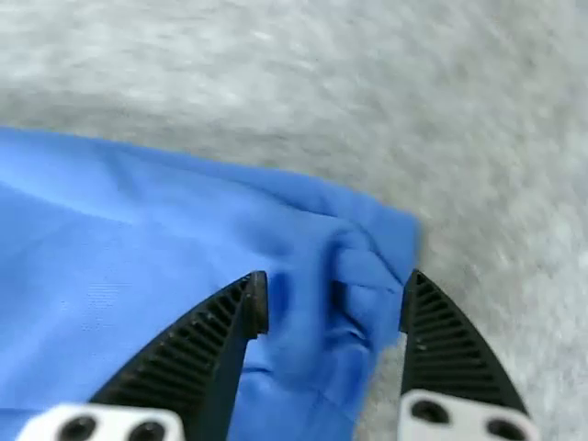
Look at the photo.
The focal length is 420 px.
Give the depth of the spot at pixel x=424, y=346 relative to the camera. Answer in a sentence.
It's 92 mm away.
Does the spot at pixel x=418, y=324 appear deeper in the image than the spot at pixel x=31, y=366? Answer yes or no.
no
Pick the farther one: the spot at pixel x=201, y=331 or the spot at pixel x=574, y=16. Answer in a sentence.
The spot at pixel x=574, y=16 is deeper.
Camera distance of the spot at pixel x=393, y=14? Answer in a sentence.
That's 142 mm.
